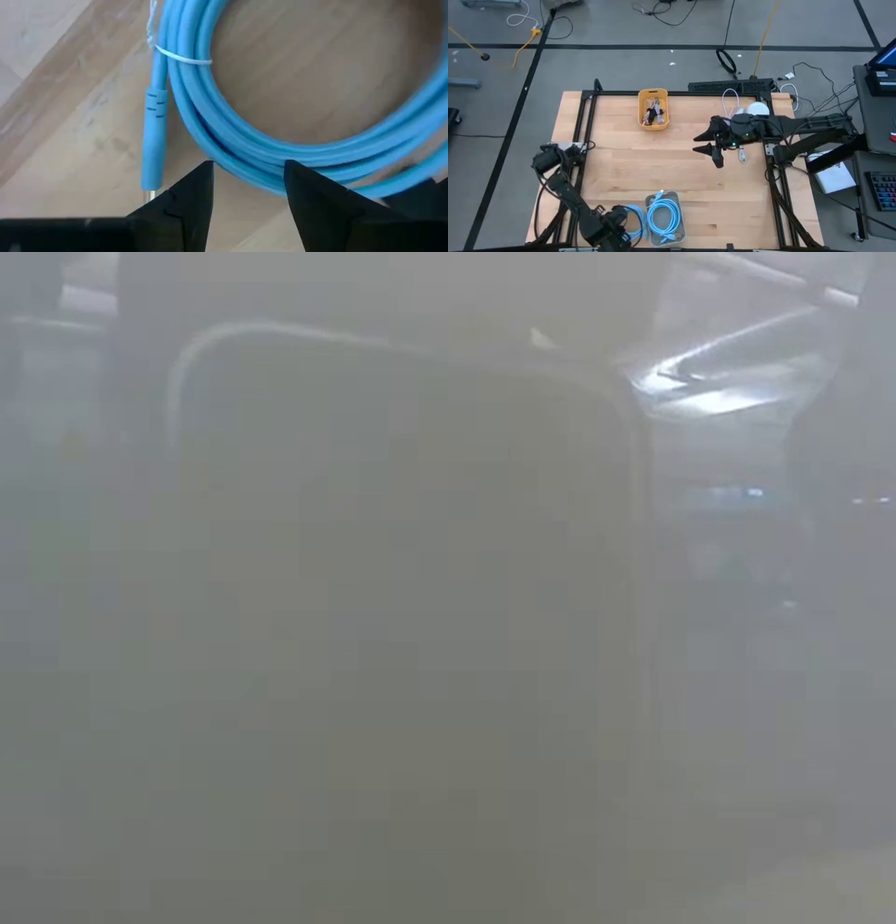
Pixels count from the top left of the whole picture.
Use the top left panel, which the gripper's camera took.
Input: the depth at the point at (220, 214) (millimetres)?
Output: I'd estimate 133 millimetres.
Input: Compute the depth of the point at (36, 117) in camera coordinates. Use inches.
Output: The camera is 5.0 inches from the point at (36, 117).
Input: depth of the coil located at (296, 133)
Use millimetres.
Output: It's about 117 millimetres away.
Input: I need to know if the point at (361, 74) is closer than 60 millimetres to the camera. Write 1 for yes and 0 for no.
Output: 0
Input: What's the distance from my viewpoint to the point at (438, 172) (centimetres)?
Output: The depth is 11.4 centimetres.
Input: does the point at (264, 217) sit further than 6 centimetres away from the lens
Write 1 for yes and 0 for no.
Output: 1
